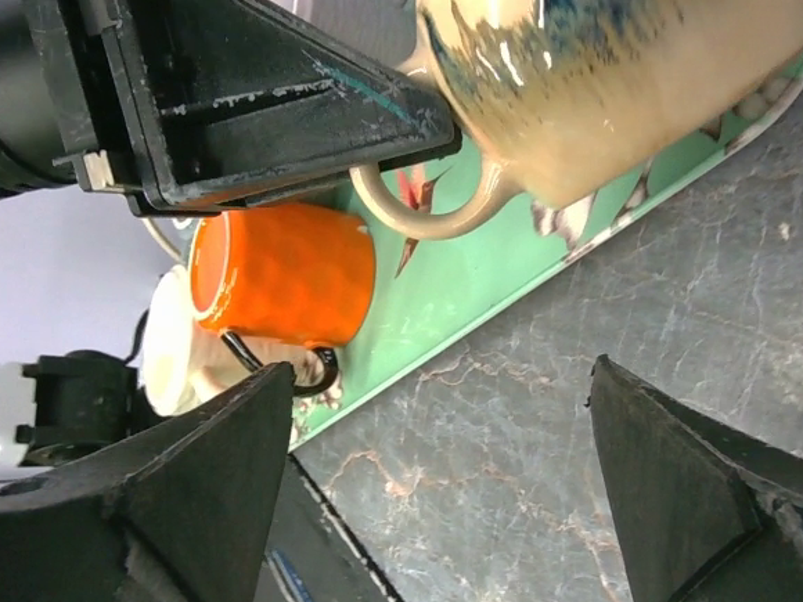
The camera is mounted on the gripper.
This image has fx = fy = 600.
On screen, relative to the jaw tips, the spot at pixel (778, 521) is lower.
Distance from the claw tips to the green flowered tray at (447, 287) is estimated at 0.158m.
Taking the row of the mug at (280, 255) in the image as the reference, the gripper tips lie below it.
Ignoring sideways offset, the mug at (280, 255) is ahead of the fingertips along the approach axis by 0.145m.
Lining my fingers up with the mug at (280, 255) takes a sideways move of 0.089m left.
